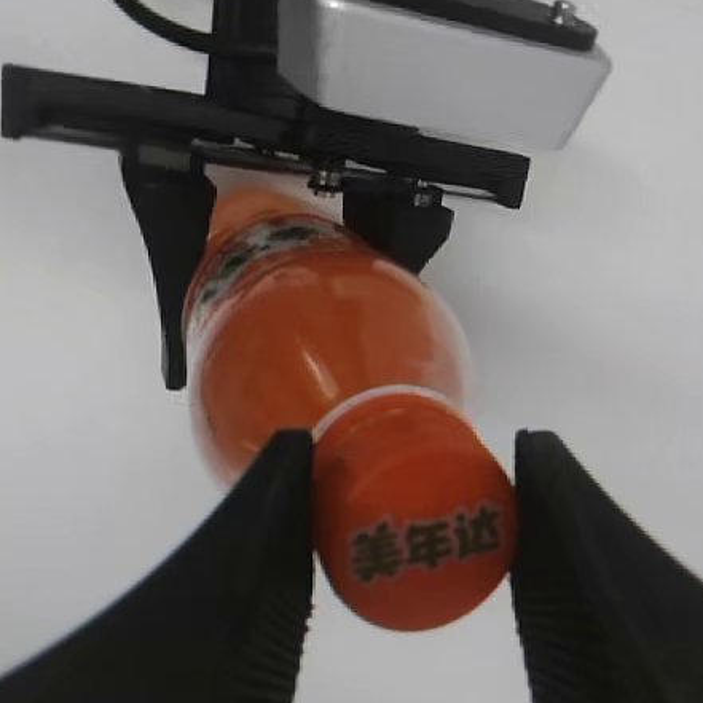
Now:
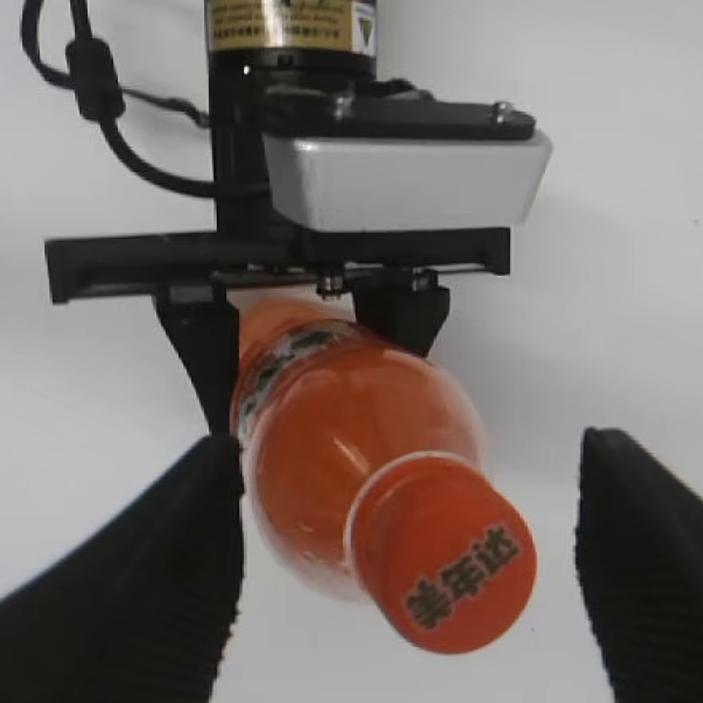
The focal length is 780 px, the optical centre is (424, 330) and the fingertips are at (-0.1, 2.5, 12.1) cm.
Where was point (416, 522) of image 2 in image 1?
[384, 466]
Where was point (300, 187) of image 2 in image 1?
[315, 49]
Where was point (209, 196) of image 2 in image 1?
[203, 51]
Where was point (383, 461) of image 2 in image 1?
[356, 388]
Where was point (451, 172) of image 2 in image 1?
[493, 71]
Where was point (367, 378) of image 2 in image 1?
[351, 288]
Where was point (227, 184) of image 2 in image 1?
[226, 39]
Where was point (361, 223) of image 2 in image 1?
[375, 109]
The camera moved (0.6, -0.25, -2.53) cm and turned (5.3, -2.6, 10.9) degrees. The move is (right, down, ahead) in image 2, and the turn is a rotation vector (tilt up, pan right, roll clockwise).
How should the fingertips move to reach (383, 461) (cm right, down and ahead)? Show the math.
In image 1: (356, 388)
Lens distortion: small
Corrected for the turn = (356, 388) rotated by (-5.3, 2.6, -10.9) degrees = (410, 469)
Parallax in x = 410 - 383 = 27 px
Pixels from centre = 410 - 424 = -14 px
Depth = (focal length × move right - pixels from centre × move ahead) / parallax = (780 × 0.6 - (-14) × (-2.53)) / 27 = (468 - 35.42) / 27 = 432.58 / 27 = 16.0 cm
Right of the camera = (x - centre x) × depth / focal length = (383 - 424) × 16.0 / 780 = -0.8 cm
Down from the camera = (y - centre y) × depth / focal length = (461 - 330) × 16.0 / 780 = 2.7 cm
From the fingertips = (right, down, depth) - fingertips = (-0.8, 2.7, 16.0) - (-0.1, 2.5, 12.1) = (-0.7, 0.2, 3.9) cm
Is that point where the fingertips would close? no
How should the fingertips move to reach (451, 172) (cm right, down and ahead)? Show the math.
In image 1: (493, 71)
Lens distortion: small
Corrected for the turn = (493, 71) rotated by (-5.3, 2.6, -10.9) degrees = (484, 136)
Parallax in y = 136 - 172 = -36 px
Pixels from centre = 136 - 330 = -194 px
Depth = (focal length × move down - pixels from centre × move ahead) / parallax = (780 × (-0.25) - (-194) × (-2.53)) / (-36) = (-195 - 490.82) / (-36) = -685.82 / (-36) = 19.1 cm
Right of the camera = (x - centre x) × depth / focal length = (451 - 424) × 19.1 / 780 = 0.7 cm
Down from the camera = (y - centre y) × depth / focal length = (172 - 330) × 19.1 / 780 = -3.9 cm
From the fingertips = (right, down, depth) - fingertips = (0.7, -3.9, 19.1) - (-0.1, 2.5, 12.1) = (0.8, -6.4, 7.0) cm
Is that point where the fingertips would close? no
